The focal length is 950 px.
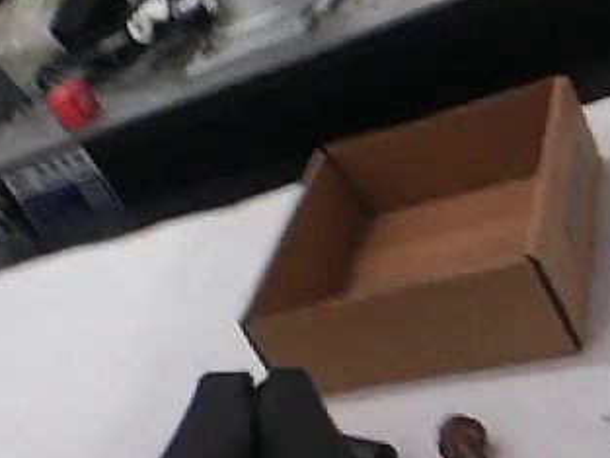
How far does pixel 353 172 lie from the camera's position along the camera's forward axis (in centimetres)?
56.0

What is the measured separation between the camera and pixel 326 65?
71.6 centimetres

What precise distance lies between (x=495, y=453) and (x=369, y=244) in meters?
0.200

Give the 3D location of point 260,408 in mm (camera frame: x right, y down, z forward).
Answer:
(-5, 21, 113)

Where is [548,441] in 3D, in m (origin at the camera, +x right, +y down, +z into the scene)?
(0.086, 0.075, 0.350)

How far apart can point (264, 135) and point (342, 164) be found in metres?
0.220

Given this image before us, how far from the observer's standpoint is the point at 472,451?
0.354m

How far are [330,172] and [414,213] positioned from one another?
5.3 cm

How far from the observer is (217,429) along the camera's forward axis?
0.106 m

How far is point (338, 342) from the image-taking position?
42.0cm

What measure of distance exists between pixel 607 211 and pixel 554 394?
11.7cm

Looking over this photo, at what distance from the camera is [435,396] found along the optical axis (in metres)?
0.392

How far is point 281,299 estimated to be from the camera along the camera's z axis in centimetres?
47.3

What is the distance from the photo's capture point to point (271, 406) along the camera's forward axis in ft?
0.374

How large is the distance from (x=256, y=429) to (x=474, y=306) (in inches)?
11.36

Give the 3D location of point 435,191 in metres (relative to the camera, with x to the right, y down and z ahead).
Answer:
(0.074, -0.021, 0.548)

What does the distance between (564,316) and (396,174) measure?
0.621 ft

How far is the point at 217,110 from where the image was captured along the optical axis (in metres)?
0.765
